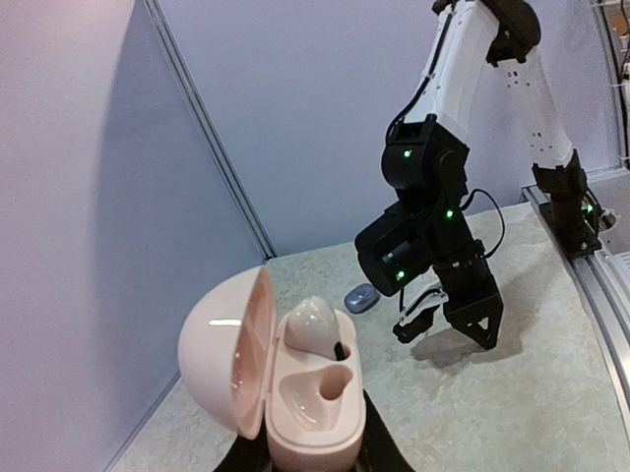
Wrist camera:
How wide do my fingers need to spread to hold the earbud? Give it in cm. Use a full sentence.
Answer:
For the earbud, the width is 1.3 cm.
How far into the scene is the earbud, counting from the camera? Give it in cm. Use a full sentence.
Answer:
From the lens, the earbud is about 7.7 cm away.
